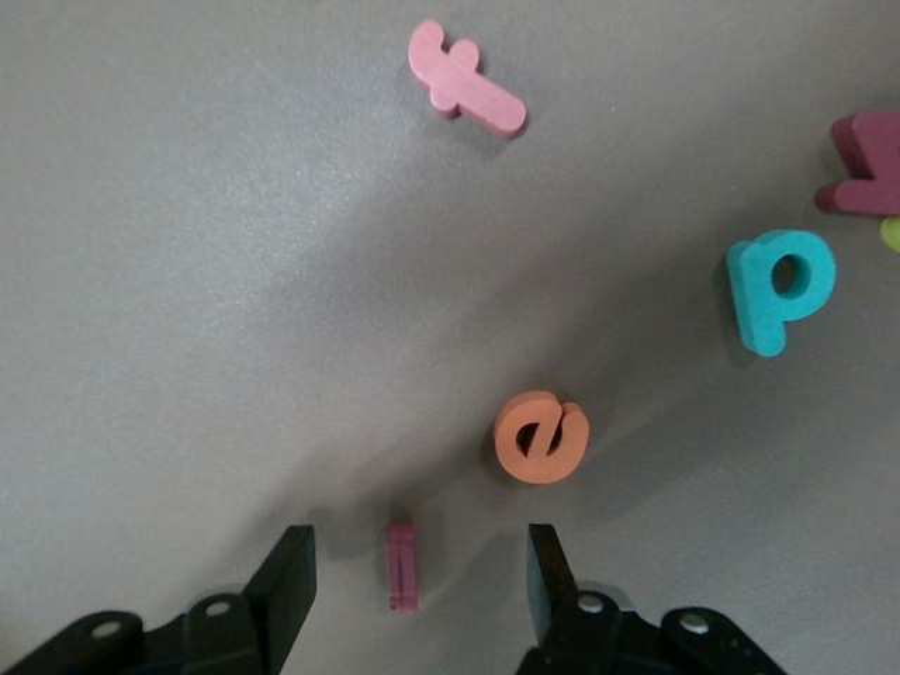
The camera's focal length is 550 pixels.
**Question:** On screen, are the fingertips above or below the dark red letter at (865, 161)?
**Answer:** Below.

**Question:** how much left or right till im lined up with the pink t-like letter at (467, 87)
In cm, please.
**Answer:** 1.4 centimetres to the right.

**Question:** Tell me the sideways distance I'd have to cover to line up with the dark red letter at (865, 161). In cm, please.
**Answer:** 11.5 centimetres to the right.

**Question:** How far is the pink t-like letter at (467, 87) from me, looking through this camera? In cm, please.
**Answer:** 13.2 centimetres.

